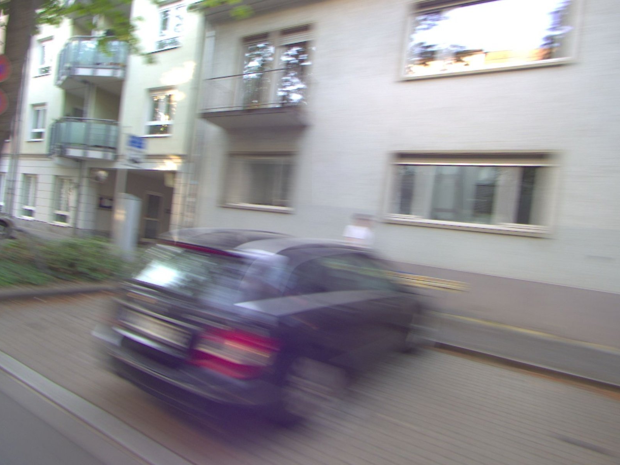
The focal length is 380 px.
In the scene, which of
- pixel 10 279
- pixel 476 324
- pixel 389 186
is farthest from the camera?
pixel 389 186

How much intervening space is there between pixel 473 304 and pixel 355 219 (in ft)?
9.96

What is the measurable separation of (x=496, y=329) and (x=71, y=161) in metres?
15.4

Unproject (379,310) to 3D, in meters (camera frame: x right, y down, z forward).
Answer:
(0.68, 0.73, 3.74)

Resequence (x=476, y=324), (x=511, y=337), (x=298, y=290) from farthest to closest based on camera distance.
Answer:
(x=476, y=324) → (x=511, y=337) → (x=298, y=290)

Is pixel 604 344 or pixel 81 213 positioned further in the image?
pixel 81 213

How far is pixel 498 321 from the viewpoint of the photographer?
7434 millimetres

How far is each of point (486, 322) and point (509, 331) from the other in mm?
505

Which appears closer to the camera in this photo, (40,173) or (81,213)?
(81,213)

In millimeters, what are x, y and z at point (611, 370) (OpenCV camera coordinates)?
(4087, 1807, 5308)

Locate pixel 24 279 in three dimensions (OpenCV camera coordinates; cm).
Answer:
(-440, 70, 571)

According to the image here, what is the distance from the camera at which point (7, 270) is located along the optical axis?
5.64 metres

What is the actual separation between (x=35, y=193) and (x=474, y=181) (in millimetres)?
18258

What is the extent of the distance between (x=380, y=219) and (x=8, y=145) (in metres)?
7.01

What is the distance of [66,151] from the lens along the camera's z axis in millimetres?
13696

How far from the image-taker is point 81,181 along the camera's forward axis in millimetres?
14630

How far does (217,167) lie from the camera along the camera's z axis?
11.3 m

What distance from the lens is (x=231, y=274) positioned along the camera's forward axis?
8.62 feet

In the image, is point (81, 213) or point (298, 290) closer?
point (298, 290)

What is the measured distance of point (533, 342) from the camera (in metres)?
6.39

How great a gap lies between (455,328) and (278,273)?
4.95 metres

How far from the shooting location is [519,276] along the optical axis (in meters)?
7.35

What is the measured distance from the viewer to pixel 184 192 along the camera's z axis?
38.5ft
